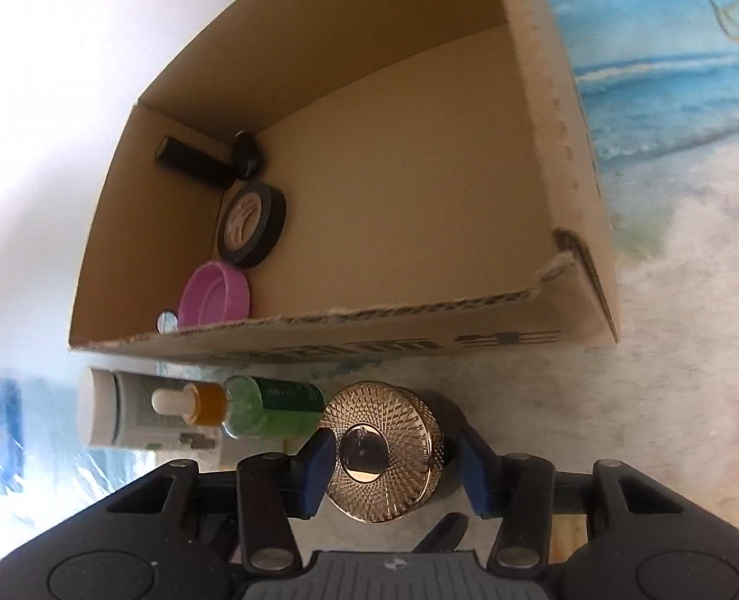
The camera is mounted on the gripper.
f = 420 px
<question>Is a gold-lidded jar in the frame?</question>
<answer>yep</answer>
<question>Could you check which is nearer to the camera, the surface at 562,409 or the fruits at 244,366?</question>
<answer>fruits not visible</answer>
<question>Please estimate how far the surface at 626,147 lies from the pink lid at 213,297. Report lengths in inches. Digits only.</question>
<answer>11</answer>
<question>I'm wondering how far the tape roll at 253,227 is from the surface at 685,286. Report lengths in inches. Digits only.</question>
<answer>10</answer>
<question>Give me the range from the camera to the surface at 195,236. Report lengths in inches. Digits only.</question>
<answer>13</answer>
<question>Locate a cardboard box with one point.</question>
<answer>562,139</answer>
